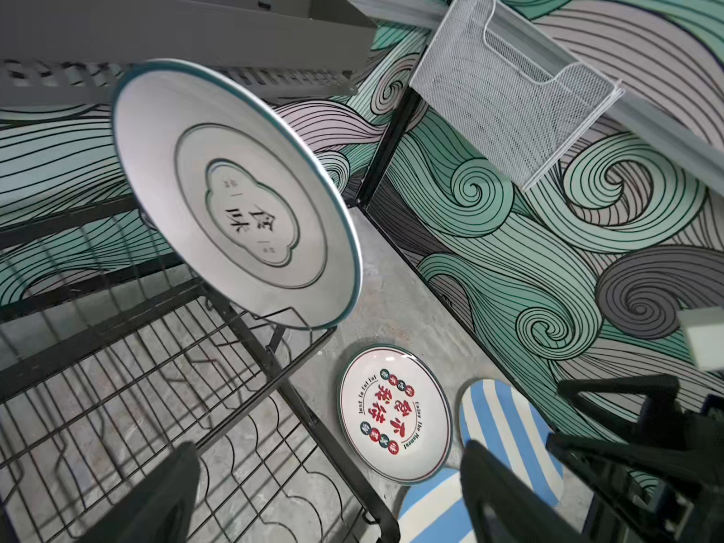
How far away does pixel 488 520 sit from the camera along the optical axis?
83 millimetres

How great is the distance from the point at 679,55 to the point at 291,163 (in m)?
0.551

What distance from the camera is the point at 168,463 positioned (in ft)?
0.241

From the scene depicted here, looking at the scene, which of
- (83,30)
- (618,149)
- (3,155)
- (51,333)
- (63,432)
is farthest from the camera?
(618,149)

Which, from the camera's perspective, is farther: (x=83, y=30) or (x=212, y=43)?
(x=212, y=43)

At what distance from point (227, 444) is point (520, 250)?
1.978ft

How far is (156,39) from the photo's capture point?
0.178 metres

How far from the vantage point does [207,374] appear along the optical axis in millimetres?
409

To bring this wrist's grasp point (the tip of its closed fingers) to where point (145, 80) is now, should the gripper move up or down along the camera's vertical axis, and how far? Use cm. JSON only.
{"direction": "up", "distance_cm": 14.8}

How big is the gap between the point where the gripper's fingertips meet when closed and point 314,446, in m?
0.361

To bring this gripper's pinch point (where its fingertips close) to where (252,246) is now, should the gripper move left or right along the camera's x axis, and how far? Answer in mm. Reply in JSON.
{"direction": "left", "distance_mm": 81}

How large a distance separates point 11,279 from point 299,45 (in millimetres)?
461

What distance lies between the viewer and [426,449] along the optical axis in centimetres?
48.6

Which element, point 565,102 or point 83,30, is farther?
point 565,102

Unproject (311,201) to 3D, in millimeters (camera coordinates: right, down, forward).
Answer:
(-31, -39, 180)

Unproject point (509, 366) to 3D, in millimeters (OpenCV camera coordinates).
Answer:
(328, 201, 722)

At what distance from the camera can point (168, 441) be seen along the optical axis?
0.347m

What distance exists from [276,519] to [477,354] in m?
0.462

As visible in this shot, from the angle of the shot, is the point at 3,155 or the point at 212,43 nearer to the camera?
the point at 212,43

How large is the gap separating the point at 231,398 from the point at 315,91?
373 mm

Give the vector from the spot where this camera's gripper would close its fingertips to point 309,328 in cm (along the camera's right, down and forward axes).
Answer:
(-3.5, -0.6, 16.2)

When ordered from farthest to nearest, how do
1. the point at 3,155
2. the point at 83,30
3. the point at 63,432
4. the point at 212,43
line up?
the point at 63,432 > the point at 3,155 > the point at 212,43 > the point at 83,30

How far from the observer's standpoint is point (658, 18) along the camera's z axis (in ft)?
1.433

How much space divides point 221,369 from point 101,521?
40.4 cm

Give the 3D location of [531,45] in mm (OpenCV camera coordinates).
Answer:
(239, -303, 470)

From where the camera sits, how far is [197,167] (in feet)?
0.669

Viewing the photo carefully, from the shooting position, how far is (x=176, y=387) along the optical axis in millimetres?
385
